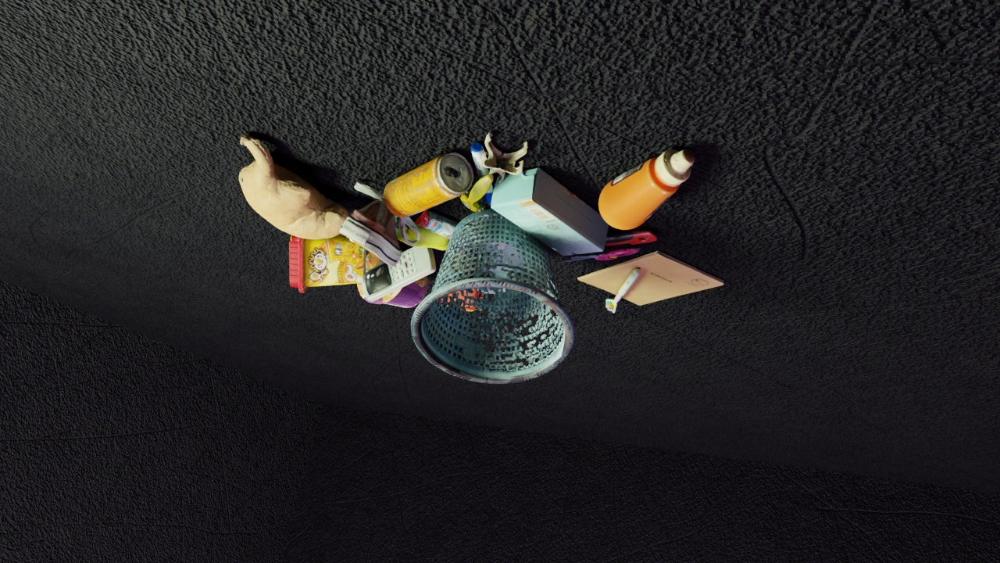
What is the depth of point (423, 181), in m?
0.953
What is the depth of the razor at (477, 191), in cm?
96.7
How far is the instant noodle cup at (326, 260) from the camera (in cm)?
124.6
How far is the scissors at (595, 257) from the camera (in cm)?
109.9
